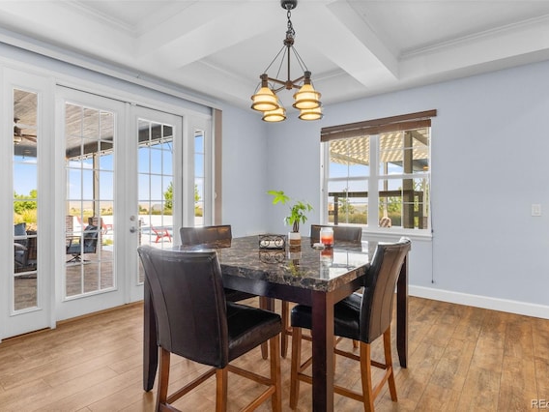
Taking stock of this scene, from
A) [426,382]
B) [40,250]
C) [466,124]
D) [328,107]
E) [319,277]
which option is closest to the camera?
[319,277]

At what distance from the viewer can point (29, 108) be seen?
2.79 metres

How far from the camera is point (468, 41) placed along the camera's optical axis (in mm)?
3147

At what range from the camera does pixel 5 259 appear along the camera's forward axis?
2632 millimetres

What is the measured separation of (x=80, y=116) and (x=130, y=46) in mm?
829

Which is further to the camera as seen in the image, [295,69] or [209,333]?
[295,69]

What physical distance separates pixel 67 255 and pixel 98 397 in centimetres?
164

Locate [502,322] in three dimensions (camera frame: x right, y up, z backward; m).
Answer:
(2.18, -1.11, -2.97)

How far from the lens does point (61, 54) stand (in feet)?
9.55

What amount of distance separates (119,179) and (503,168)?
13.3ft

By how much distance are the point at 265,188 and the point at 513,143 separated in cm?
330

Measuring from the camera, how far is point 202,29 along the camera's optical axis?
2.61 meters

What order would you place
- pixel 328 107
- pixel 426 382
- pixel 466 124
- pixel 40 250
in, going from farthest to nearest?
pixel 328 107 > pixel 466 124 > pixel 40 250 > pixel 426 382

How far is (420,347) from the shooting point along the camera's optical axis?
8.08 feet

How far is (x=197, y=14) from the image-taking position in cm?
257

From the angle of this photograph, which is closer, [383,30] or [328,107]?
[383,30]

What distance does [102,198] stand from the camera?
3305 mm

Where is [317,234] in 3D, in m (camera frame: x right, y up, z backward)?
(0.38, -0.25, -2.75)

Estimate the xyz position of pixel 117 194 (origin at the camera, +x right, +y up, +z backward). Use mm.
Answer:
(-1650, 117, -3397)

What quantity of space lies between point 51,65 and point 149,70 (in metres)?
0.85

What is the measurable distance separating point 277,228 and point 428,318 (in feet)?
8.49

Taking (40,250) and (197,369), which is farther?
(40,250)

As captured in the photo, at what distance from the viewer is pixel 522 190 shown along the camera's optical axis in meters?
3.17
